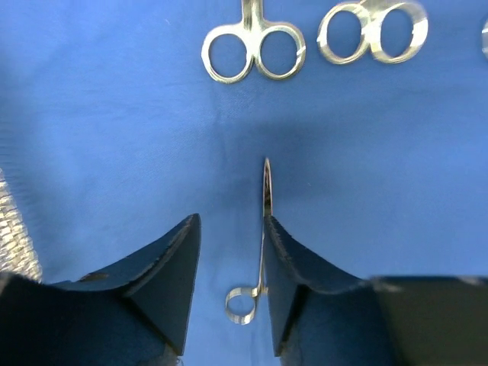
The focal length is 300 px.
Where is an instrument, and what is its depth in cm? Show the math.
Pixel: (253, 28)
Opposite edges: (203, 44), (303, 36)
Apparent span = √((303 − 203)² + (44 − 36)²) = 100 px
True span ≈ 5.2 cm
Distance from the camera = focal length × true span / apparent span = 300 × 5.2 / 100 = 15.6 cm
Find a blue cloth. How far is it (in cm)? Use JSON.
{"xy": [124, 141], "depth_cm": 17.7}
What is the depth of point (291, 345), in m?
0.069
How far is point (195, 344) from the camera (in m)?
0.236
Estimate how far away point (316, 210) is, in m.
0.191
